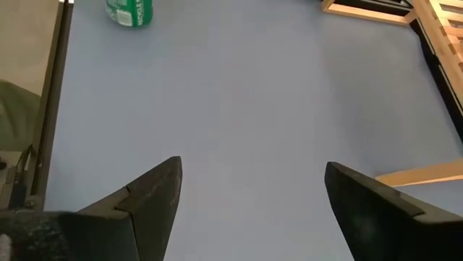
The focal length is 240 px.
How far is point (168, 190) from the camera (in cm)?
8.6
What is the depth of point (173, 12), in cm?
38.9
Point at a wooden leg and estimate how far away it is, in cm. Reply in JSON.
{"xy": [441, 172], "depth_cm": 29.5}
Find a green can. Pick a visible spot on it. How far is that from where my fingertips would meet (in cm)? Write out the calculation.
Where the fingertips would meet: pixel (256, 171), depth ≈ 10.9 cm
Green can: pixel (131, 11), depth ≈ 31.9 cm
Forward = object depth - fingertip depth = 31.9 - 10.9 = 21.0 cm
Right of the fingertips ≈ -15.1 cm
Down from the fingertips ≈ -18.2 cm
Total distance = √(forward² + right² + down²) = √(21.0² + (-15.1)² + (-18.2)²) = 31.6 cm
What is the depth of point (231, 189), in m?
0.314
